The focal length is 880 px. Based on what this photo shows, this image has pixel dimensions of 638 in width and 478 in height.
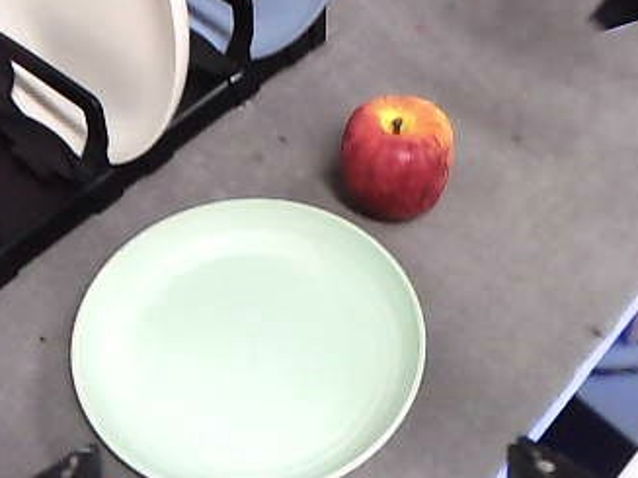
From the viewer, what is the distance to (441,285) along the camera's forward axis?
550 mm

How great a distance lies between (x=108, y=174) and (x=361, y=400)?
0.732 ft

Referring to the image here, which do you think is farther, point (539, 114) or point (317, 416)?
point (539, 114)

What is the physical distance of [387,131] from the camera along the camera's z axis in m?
0.54

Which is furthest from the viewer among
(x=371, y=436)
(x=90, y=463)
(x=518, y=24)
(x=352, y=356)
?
(x=518, y=24)

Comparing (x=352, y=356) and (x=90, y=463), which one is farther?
(x=352, y=356)

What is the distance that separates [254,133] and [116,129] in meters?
0.10

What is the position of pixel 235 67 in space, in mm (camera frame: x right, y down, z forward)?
(-59, -120, 626)

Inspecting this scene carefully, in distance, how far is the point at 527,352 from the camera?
20.52 inches

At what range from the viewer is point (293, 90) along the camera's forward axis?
652mm

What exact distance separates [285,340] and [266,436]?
0.202ft

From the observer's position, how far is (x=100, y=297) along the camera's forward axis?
1.695 ft

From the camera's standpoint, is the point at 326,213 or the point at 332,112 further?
the point at 332,112

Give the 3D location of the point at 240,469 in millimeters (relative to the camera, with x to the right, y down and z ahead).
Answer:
(-42, 124, 469)

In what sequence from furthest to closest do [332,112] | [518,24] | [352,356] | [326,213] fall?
[518,24], [332,112], [326,213], [352,356]

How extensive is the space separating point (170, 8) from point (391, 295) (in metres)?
0.20

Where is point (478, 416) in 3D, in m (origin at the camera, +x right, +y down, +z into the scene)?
(0.090, 0.100, 0.495)

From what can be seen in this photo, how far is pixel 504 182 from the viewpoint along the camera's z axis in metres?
0.60

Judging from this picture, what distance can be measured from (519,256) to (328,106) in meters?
0.18

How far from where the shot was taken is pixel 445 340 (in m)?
0.53

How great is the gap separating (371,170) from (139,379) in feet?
0.61

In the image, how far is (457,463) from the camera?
47.7 cm

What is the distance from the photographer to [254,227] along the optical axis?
1.824 feet
